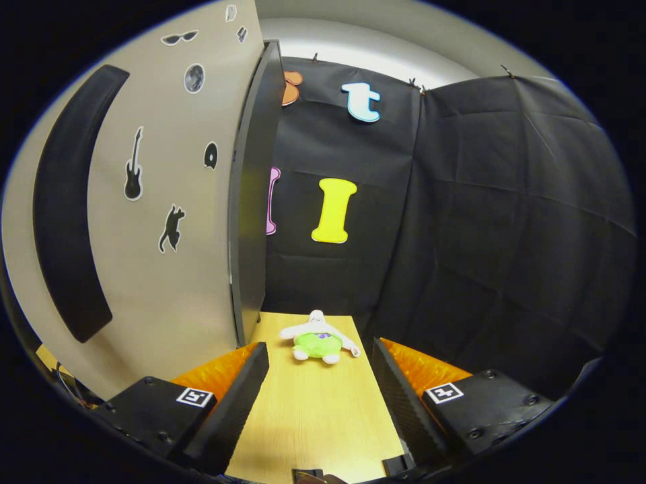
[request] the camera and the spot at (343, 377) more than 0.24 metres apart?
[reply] yep
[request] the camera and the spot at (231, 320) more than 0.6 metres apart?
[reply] nope
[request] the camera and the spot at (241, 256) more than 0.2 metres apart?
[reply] yep
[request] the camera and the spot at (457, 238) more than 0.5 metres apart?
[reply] yep
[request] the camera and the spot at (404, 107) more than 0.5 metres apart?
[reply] yep
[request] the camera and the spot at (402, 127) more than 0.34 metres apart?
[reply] yep
